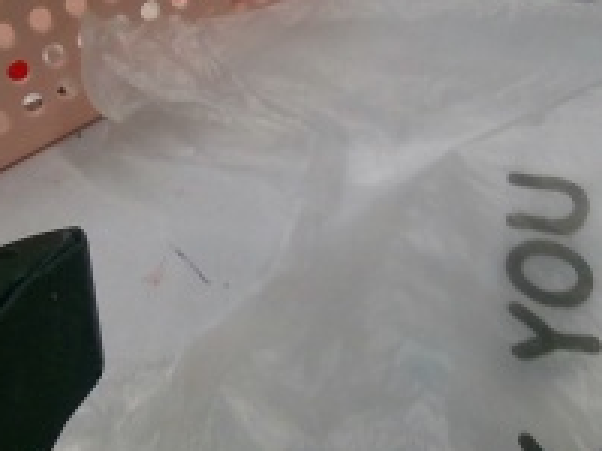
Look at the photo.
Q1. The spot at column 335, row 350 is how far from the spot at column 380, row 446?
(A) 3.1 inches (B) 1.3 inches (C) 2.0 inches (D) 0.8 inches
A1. (B)

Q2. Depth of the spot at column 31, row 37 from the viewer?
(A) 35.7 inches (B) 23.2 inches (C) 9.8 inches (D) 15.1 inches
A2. (C)

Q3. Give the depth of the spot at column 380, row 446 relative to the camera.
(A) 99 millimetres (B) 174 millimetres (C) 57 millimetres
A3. (B)

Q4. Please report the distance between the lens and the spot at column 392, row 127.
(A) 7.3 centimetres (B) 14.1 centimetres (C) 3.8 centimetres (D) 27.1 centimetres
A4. (D)

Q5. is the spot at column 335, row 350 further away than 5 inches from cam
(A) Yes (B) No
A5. (A)

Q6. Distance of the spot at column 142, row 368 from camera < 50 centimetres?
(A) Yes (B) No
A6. (A)

